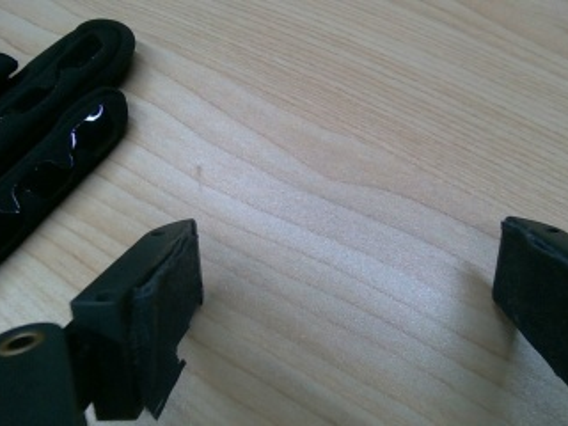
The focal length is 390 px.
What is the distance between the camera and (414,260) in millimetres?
106

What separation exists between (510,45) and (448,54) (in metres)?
0.026

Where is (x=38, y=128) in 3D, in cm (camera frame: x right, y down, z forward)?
(-7.4, -2.5, 12.1)

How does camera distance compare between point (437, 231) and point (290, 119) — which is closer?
point (437, 231)

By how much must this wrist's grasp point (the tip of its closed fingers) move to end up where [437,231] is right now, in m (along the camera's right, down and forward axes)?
(0.027, -0.001, -0.002)

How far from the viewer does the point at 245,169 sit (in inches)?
4.89

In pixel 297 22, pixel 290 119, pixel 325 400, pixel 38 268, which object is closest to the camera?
pixel 325 400

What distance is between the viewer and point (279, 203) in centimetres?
11.7

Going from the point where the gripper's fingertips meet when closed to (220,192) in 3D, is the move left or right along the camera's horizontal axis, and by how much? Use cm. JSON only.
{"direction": "left", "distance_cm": 3.7}

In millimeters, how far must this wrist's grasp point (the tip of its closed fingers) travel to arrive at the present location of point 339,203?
11

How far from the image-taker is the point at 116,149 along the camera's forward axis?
0.131m

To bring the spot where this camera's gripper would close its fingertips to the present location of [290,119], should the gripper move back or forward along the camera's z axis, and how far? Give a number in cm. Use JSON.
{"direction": "forward", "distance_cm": 2.2}

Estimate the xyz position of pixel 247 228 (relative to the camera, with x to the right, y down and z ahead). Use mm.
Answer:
(-10, 4, 114)

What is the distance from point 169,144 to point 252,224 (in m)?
0.042

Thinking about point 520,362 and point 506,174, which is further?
point 506,174

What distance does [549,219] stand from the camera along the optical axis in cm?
10.9

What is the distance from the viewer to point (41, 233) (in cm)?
11.8

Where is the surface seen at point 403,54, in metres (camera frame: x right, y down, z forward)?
(0.047, -0.062, 0.147)

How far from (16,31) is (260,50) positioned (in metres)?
0.101

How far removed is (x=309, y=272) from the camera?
0.106 metres

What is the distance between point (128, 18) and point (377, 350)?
0.162m

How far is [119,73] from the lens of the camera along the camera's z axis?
143 millimetres

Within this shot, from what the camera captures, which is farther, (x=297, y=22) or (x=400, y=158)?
(x=297, y=22)

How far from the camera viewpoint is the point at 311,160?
0.408 ft

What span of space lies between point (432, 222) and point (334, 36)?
0.089 metres

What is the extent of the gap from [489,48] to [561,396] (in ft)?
0.410

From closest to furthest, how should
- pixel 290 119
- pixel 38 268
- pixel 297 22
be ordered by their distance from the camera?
1. pixel 38 268
2. pixel 290 119
3. pixel 297 22
